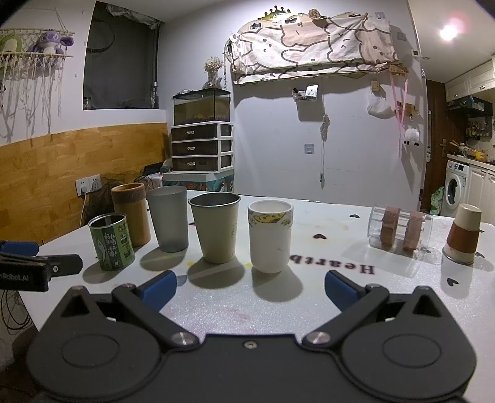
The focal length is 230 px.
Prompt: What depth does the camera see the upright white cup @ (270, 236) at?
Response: approx. 0.307 m

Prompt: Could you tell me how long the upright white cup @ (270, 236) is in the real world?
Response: approx. 0.110 m

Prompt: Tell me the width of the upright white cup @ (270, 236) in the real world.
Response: approx. 0.059 m

